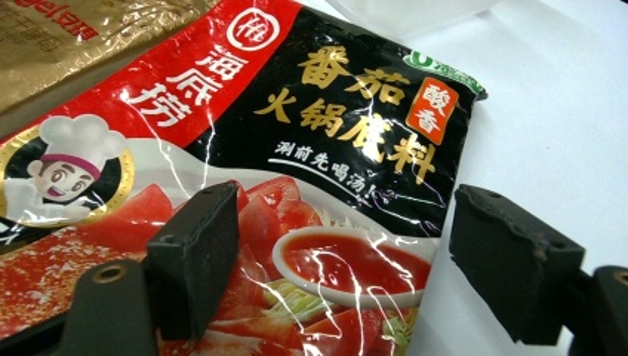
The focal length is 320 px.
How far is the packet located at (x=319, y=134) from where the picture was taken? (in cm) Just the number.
12.3
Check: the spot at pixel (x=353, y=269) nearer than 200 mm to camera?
yep
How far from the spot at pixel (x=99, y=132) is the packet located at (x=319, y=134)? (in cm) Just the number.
7.8
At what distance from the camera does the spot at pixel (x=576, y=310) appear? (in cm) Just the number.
6.2
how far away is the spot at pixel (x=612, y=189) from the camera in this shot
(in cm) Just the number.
16.5
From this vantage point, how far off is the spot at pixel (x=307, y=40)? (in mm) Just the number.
150
